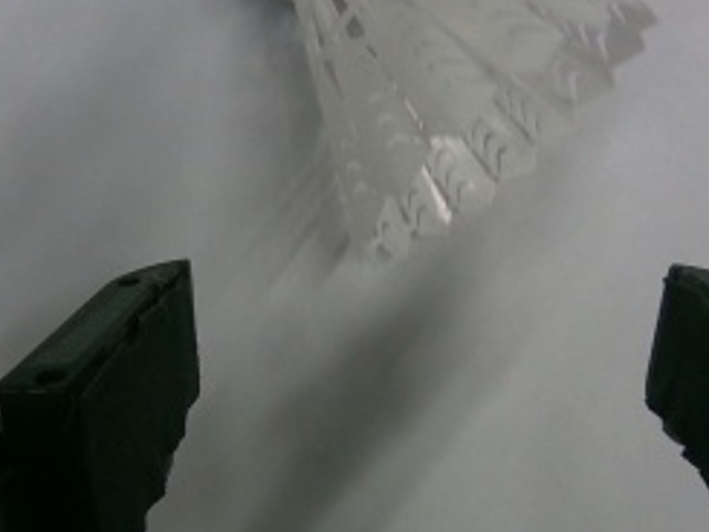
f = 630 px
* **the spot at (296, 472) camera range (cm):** 13.7
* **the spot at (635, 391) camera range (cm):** 14.9
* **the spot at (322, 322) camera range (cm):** 13.9
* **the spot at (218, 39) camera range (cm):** 13.7
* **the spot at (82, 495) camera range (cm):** 6.7
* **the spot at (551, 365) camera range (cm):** 14.6
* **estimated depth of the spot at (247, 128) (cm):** 13.7
